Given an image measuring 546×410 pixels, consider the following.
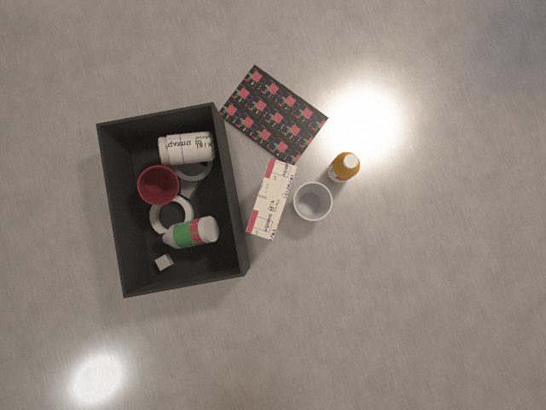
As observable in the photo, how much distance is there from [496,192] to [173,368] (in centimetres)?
93.4

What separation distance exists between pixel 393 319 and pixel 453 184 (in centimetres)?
37.4

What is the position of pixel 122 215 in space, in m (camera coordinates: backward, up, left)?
(-0.858, -0.024, 0.340)

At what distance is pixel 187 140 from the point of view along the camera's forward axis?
0.846m

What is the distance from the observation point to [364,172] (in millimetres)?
979

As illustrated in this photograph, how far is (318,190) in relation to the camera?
3.054ft

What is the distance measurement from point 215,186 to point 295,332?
42.3 cm

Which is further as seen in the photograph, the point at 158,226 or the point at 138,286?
the point at 158,226

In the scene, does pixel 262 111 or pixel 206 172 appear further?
pixel 262 111

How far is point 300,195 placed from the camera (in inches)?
37.59

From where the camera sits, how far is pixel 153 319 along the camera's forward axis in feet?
3.170

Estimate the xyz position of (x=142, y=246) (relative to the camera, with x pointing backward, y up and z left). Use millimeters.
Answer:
(-944, -103, 325)

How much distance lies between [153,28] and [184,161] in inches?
16.34

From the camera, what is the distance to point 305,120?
3.212 ft

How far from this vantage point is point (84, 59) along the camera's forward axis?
100.7 cm

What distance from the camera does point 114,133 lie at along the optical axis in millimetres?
892

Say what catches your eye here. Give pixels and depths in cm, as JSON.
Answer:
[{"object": "box", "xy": [271, 199], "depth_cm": 76.1}, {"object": "bottle", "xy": [343, 167], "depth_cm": 83.9}, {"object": "block", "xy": [164, 261], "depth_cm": 94.1}]
